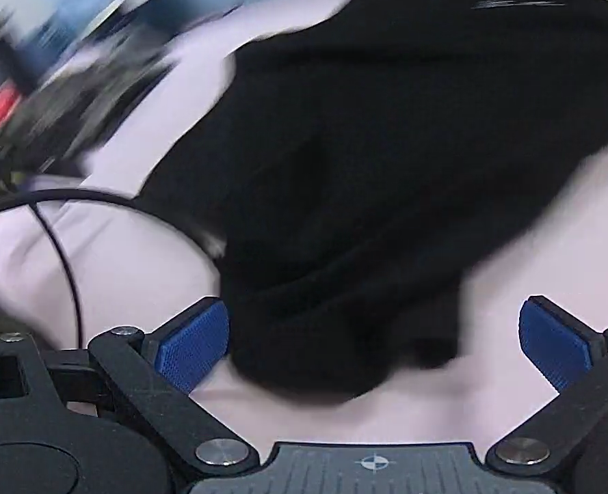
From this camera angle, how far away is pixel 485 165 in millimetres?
266

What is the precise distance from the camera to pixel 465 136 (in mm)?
289

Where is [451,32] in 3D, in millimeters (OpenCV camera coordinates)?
(119, -176, 378)

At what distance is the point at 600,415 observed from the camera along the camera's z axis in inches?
2.42

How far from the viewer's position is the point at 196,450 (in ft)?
0.207

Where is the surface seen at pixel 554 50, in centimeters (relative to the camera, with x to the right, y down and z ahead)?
(17.4, -13.5, 30.2)

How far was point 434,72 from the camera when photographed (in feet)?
1.143

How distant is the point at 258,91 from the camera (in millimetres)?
453

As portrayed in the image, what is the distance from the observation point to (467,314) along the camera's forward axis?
0.722 ft

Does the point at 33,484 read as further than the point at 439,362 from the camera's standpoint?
No

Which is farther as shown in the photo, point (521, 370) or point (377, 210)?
point (377, 210)

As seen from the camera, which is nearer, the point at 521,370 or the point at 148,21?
the point at 521,370

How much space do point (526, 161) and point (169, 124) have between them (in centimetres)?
38.1

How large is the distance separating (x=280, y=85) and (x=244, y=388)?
0.292 meters

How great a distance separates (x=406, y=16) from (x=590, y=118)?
249 millimetres

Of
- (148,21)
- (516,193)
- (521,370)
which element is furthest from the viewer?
(148,21)

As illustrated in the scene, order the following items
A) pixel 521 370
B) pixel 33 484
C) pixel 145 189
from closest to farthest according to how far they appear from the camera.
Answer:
1. pixel 33 484
2. pixel 521 370
3. pixel 145 189

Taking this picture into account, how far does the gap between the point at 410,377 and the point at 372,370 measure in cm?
1.7

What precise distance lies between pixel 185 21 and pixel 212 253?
0.606m

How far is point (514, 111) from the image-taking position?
283 mm

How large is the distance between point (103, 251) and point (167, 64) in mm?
358

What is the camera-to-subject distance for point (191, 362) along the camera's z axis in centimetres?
11.0

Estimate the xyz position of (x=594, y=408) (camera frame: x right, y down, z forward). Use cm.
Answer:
(4.1, 2.5, 6.3)
